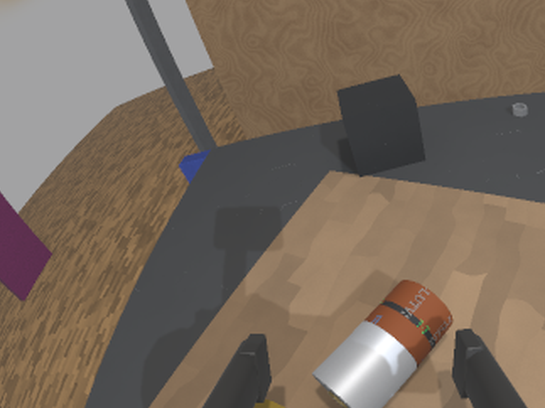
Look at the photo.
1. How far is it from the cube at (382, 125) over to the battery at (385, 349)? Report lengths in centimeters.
about 16.4 cm
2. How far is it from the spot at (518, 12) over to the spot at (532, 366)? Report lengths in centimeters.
about 38.5 cm
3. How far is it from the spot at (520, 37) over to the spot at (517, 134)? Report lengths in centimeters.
about 18.6 cm
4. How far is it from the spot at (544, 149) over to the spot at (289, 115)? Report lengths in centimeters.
about 33.4 cm
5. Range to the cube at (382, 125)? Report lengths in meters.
about 0.247 m
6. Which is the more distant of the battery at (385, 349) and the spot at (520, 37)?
the spot at (520, 37)
